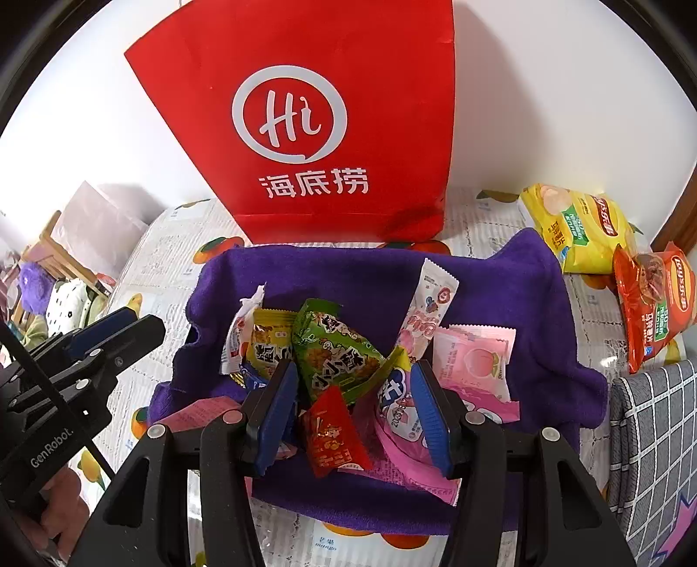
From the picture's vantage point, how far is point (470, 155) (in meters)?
0.270

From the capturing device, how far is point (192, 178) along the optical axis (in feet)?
1.165

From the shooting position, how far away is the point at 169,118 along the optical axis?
14.5 cm

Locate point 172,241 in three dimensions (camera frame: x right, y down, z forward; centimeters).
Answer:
(-28.8, -8.9, 35.1)

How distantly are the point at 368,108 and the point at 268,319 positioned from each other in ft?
0.506

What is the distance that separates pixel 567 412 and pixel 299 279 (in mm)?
254

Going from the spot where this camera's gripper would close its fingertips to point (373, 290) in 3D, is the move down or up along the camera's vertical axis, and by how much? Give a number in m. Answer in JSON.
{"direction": "up", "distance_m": 0.042}

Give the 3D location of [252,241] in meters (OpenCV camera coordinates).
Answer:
(-0.124, -0.068, 0.308)

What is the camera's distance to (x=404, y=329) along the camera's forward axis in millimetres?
189

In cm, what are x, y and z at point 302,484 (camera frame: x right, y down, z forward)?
(-3.7, 13.5, 15.7)

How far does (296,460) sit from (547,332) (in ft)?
0.722

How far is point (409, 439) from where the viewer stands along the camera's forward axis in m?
0.114

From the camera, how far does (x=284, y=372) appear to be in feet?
0.348

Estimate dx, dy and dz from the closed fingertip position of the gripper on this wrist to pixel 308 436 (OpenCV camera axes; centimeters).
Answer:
(-2.9, 5.1, 2.2)

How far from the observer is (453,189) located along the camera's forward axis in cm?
30.7

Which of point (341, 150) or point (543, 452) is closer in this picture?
point (543, 452)

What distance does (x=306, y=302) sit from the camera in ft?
0.615

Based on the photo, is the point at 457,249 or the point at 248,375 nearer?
the point at 248,375

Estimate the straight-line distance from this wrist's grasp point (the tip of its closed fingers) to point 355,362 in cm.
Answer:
4.8

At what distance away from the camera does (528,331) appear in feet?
0.613

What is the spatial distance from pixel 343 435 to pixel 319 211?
0.624ft

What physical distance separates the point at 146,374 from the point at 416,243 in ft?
1.130

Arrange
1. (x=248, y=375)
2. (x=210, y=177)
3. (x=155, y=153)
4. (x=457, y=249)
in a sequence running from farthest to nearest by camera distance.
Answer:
(x=155, y=153) → (x=457, y=249) → (x=210, y=177) → (x=248, y=375)

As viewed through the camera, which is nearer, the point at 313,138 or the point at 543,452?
the point at 543,452

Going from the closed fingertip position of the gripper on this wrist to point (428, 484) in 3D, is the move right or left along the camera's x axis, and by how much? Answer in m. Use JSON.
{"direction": "right", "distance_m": 0.036}

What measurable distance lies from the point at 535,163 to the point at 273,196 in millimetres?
313

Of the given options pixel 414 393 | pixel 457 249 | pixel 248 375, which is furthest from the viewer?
pixel 457 249
